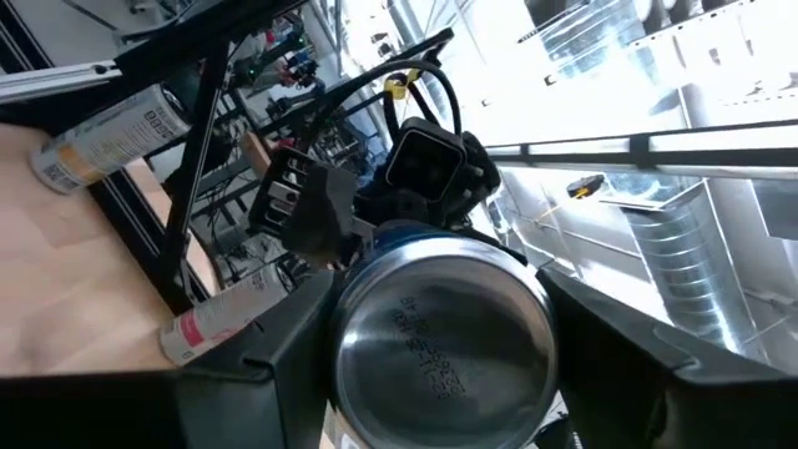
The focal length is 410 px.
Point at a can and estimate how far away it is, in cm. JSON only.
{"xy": [142, 122], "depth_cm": 41.2}
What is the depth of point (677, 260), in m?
2.602
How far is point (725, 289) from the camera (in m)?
2.621
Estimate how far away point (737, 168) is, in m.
1.518
